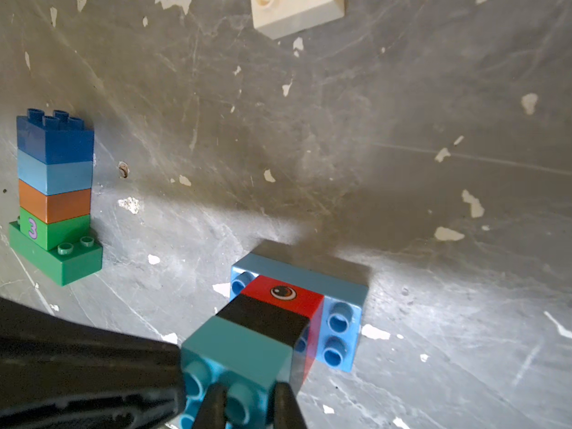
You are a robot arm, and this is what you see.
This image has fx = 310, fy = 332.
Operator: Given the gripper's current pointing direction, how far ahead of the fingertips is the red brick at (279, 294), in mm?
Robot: 36 mm
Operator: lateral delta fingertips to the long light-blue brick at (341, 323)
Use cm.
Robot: 3.9 cm to the right
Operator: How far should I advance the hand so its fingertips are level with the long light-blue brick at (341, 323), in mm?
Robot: 33 mm
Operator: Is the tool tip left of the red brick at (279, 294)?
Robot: yes
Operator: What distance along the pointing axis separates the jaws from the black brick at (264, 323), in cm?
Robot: 1.8 cm
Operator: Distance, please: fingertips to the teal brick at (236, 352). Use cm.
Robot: 1.5 cm
